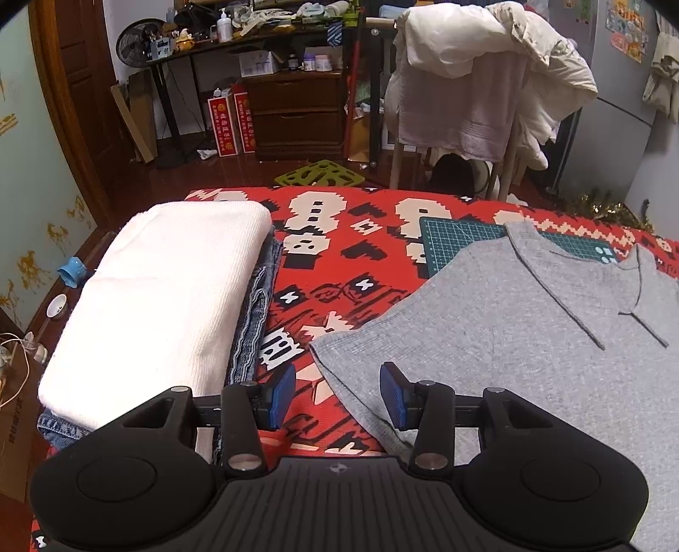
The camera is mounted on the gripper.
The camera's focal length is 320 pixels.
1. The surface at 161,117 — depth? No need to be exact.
About 177 cm
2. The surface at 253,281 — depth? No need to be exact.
About 25 cm
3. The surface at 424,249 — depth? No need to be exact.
About 32 cm
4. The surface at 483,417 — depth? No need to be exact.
About 9 cm
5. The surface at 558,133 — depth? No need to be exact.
About 110 cm
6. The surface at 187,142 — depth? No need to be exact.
About 183 cm
